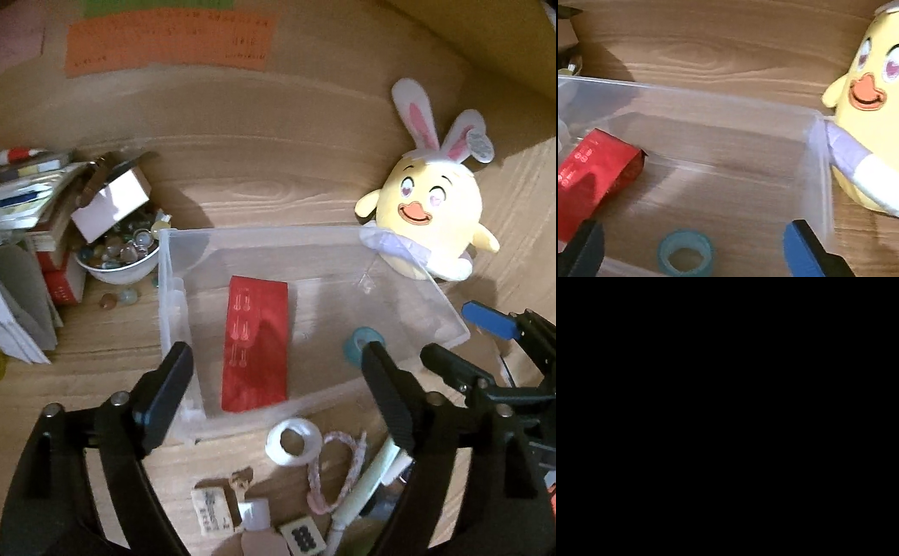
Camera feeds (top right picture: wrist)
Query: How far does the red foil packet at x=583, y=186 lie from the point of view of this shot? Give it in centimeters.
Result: 22.6
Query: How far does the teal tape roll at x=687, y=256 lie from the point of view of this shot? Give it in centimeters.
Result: 19.6
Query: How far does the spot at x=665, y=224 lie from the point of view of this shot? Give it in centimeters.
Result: 23.4
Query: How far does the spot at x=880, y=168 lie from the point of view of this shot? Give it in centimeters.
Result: 18.6
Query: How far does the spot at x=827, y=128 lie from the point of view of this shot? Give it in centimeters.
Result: 22.9
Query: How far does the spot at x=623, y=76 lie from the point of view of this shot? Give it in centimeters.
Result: 36.0
